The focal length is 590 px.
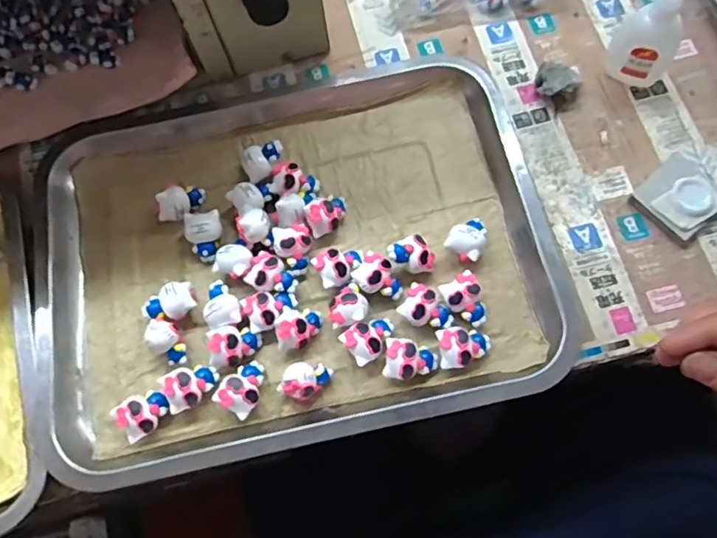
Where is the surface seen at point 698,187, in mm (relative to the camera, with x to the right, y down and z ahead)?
(238, -57, 405)

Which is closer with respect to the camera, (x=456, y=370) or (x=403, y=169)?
(x=456, y=370)

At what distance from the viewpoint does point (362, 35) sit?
488mm

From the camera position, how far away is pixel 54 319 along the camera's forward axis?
15.65 inches

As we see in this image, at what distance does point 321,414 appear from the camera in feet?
1.25

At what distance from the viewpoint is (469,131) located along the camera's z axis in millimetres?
447

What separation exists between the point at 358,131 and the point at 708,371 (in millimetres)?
285

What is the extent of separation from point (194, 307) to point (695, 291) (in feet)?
1.13

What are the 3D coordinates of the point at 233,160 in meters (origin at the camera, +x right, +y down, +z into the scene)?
(-0.095, -0.083, 0.449)

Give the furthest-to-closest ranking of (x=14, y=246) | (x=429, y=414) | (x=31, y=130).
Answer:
1. (x=31, y=130)
2. (x=14, y=246)
3. (x=429, y=414)

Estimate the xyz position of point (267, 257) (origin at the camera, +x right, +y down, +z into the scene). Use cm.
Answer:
(-6.2, -0.8, 40.3)

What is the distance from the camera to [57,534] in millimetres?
581

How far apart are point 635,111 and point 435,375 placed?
10.08 inches

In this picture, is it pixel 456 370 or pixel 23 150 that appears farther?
pixel 23 150

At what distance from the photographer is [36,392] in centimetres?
37.9

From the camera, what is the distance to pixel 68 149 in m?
0.43

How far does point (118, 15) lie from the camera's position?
1.568 feet

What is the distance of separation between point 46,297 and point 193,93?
195 mm

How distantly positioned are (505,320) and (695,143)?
199mm

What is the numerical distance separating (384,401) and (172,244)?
0.628 feet

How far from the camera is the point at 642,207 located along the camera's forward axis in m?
0.41

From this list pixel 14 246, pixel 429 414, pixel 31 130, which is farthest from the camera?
pixel 31 130

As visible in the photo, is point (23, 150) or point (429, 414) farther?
point (23, 150)
